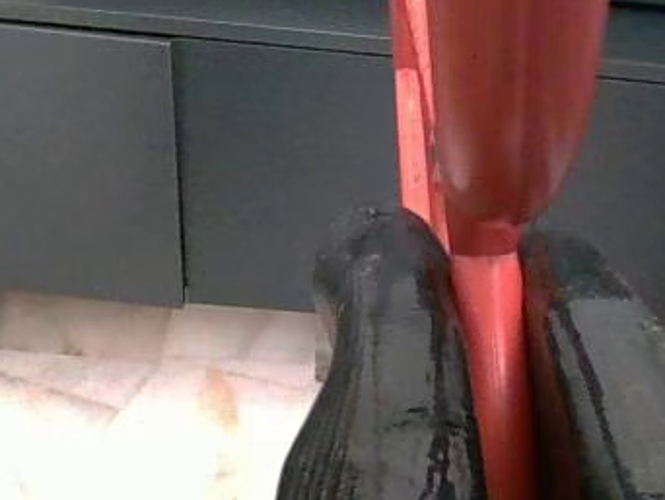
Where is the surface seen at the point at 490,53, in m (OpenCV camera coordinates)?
(0.013, -0.015, 0.061)

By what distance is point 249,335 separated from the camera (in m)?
1.233

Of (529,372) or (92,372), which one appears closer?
(529,372)

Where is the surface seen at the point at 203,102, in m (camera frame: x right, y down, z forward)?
(-0.127, -0.146, 0.788)

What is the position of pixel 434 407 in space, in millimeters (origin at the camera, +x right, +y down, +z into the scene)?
(8, 13, 63)

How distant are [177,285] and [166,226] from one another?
8.5 cm

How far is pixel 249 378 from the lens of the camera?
116.0cm

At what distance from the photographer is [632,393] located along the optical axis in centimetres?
6.2

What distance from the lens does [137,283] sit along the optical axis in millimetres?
933

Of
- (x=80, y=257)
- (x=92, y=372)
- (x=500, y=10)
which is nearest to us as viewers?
(x=500, y=10)

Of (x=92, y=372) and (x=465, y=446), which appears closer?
(x=465, y=446)

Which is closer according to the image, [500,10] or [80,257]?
[500,10]

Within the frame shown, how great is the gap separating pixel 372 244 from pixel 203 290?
86.5cm

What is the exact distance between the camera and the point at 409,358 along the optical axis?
0.067 m

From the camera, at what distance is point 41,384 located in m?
1.127

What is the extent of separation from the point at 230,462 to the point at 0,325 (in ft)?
1.472

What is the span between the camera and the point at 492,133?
0.215ft

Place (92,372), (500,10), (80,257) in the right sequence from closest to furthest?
1. (500,10)
2. (80,257)
3. (92,372)

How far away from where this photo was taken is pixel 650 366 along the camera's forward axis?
0.065m

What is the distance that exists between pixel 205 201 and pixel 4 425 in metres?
0.465

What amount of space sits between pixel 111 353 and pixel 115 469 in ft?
0.736

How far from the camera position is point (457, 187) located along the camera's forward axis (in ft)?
0.235

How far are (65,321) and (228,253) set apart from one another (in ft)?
1.527
